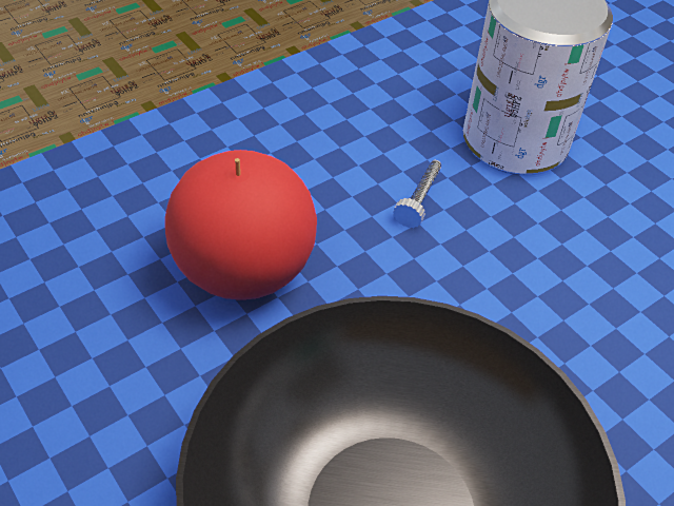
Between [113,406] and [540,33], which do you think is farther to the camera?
[540,33]

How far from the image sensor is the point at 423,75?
63.0 centimetres

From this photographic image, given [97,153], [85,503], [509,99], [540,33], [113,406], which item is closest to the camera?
[85,503]

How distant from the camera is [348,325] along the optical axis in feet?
1.413

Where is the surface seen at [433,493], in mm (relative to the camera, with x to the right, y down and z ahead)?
(47, 117, 407)

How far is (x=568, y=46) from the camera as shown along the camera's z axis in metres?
0.482

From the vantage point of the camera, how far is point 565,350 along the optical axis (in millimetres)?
470

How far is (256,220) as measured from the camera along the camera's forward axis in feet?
1.413

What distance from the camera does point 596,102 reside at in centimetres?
61.7

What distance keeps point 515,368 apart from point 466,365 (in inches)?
1.01

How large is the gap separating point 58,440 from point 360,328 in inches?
6.38

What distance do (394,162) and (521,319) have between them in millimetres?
146

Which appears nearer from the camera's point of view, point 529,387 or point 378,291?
point 529,387

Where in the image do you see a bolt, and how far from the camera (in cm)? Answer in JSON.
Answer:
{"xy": [413, 207], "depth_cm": 51.4}

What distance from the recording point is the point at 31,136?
1.761m

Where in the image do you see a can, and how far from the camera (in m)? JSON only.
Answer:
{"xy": [533, 80], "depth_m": 0.501}

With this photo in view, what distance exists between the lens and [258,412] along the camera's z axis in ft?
1.348

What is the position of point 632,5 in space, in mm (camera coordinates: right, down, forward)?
(248, -207, 704)

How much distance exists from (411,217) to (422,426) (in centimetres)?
14.2
